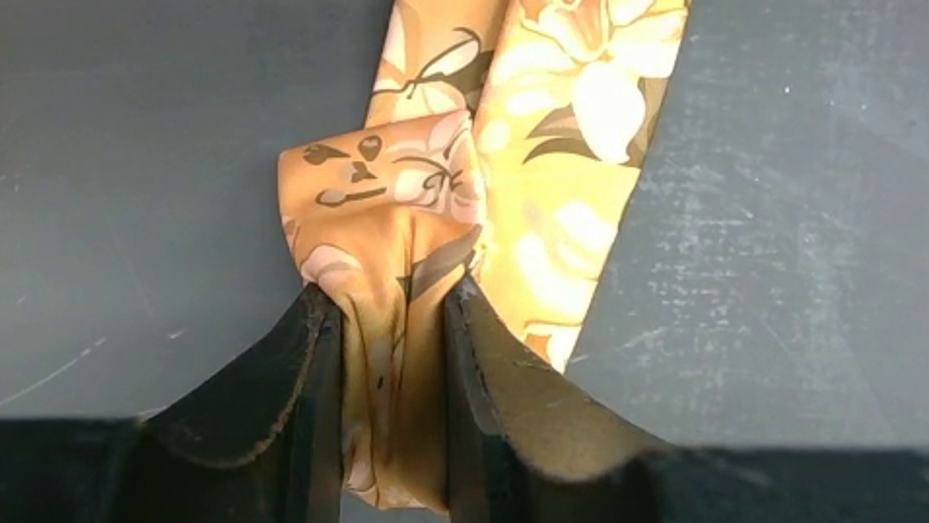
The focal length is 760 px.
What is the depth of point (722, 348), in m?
0.150
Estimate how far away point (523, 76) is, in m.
0.143
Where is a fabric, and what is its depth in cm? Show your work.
Pixel: (494, 158)
Endpoints: (383, 51), (645, 150)
Size in the image = √((645 - 383)² + (150 - 51)²) = 280 px
Physical size ≈ 5.4 cm
Depth = focal length × physical size / size in the image = 760 × 5.4 / 280 = 14.7 cm
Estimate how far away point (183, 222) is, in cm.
16.2
